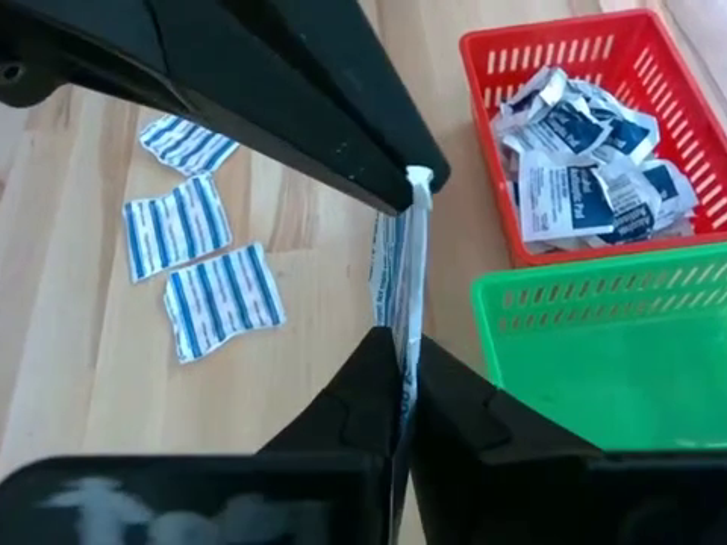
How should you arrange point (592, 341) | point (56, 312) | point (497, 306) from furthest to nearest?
1. point (56, 312)
2. point (592, 341)
3. point (497, 306)

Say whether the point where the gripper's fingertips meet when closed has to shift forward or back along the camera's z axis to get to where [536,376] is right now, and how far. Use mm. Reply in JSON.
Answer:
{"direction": "forward", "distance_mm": 140}

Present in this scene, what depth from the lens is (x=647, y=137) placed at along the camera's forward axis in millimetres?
243

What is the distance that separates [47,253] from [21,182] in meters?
0.070

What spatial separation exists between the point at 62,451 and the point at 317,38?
27.3cm

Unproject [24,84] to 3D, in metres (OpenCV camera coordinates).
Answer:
(-0.060, -0.033, 0.086)

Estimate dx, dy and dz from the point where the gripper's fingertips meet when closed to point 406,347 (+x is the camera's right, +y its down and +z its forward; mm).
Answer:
(-2, -5, -24)

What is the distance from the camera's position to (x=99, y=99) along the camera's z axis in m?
0.370

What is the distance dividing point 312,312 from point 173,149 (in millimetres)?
161

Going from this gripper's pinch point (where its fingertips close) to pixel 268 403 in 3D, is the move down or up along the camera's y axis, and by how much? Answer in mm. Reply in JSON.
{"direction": "down", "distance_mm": 51}

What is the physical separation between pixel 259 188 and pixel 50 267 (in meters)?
0.140

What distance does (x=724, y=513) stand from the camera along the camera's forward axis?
37mm

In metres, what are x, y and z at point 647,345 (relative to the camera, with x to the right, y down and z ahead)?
(0.145, 0.037, 0.251)

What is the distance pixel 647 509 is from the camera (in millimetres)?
37

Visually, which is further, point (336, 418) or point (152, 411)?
point (152, 411)

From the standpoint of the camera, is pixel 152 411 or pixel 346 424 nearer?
pixel 346 424

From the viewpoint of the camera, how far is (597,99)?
26.0 centimetres

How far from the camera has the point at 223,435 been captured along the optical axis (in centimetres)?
25.2

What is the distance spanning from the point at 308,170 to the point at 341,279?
21.3 centimetres

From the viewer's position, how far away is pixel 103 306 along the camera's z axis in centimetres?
29.0

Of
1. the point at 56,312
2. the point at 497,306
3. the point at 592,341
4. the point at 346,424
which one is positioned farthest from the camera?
the point at 56,312

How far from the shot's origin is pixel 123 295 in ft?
0.959

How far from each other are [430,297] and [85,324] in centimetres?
20.2

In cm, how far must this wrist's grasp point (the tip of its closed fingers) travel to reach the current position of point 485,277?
11.6

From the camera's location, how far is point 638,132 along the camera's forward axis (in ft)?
0.801

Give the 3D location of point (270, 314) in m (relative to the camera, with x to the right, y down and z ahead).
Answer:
(-0.053, 0.023, 0.278)
